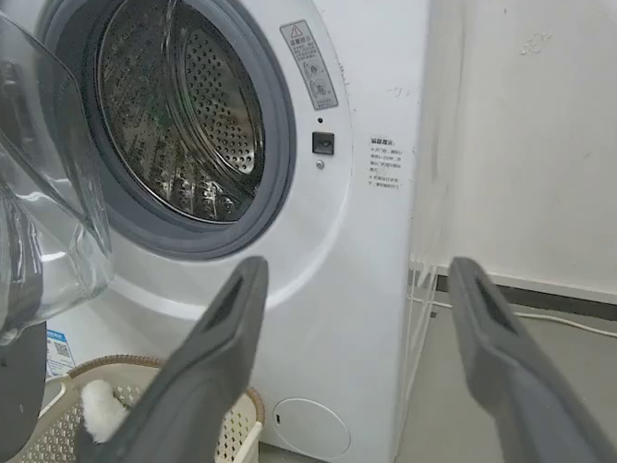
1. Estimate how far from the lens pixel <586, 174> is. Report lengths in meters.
Seen from the camera, pixel <586, 174> lies at a depth of 0.827 meters.
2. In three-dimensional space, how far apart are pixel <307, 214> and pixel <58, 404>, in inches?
The Euclidean distance from pixel <307, 214> to pixel <58, 404> measures 17.0 inches.
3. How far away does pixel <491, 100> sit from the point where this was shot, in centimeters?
In this image, the depth of pixel <491, 100> is roughly 84.3 centimeters.
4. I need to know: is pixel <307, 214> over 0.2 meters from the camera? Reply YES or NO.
YES
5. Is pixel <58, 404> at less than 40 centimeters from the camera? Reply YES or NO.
NO
